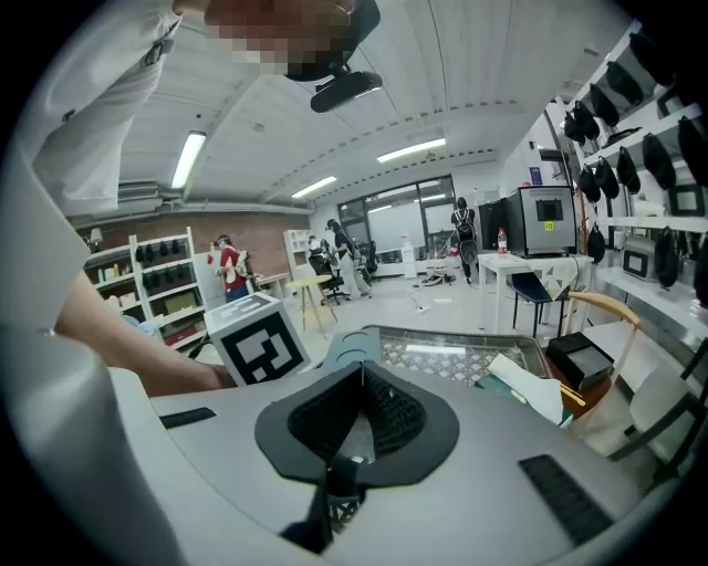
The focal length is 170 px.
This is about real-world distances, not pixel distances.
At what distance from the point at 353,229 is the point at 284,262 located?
7.450 ft

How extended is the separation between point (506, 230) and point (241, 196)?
16.050 feet

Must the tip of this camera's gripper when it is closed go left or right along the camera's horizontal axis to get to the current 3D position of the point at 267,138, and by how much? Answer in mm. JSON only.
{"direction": "left", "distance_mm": 1345}

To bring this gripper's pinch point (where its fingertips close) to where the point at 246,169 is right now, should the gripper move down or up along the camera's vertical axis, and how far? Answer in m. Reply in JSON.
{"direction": "up", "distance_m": 2.127}

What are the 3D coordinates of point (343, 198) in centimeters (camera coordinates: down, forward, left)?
(-252.6, 471.9, 46.4)

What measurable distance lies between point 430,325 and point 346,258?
5.973 ft

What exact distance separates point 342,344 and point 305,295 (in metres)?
3.777

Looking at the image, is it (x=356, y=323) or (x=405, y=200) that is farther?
(x=405, y=200)

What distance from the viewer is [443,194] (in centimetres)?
370.6

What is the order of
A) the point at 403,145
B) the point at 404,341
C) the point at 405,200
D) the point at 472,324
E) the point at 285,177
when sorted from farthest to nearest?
the point at 405,200 > the point at 285,177 > the point at 403,145 > the point at 472,324 > the point at 404,341

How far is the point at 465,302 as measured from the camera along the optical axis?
84.02 inches

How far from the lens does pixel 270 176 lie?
9.552ft

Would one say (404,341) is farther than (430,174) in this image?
No

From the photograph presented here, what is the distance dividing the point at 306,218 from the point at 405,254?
3.428m

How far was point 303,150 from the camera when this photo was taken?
94.14 inches

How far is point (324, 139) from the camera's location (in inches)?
87.32

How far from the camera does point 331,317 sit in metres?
2.598

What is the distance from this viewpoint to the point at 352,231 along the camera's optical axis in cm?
505.3

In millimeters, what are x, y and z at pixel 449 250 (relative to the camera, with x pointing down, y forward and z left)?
(-808, 3919, -2309)

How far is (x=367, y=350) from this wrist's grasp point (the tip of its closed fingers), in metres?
0.332

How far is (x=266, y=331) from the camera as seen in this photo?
12.1cm

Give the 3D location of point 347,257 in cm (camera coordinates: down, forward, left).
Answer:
(-45.0, 296.5, 19.6)

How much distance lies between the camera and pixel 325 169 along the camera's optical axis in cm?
327.6

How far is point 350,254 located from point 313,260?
2.594 ft

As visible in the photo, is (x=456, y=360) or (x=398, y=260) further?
(x=398, y=260)

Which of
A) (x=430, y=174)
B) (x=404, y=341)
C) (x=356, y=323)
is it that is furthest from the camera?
(x=430, y=174)

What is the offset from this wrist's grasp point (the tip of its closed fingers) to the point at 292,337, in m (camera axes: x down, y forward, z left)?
(-0.006, 0.024, 0.049)
